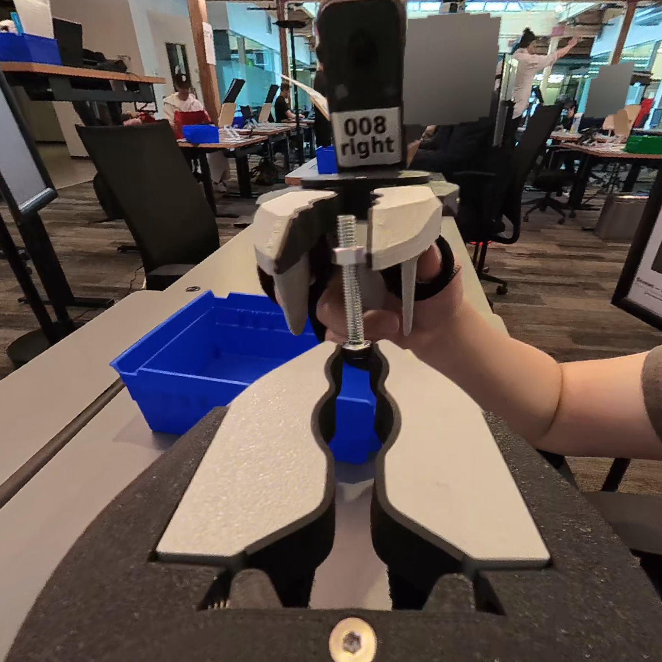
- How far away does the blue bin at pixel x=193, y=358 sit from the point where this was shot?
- 0.564 meters or so.
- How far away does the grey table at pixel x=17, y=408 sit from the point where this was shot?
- 0.525 meters or so.
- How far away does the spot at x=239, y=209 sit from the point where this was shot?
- 4.849 meters or so.
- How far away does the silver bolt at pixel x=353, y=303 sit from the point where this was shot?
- 0.124 meters or so.
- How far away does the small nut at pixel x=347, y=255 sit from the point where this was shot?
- 0.118 meters or so.
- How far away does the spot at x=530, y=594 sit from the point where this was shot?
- 0.053 meters or so.
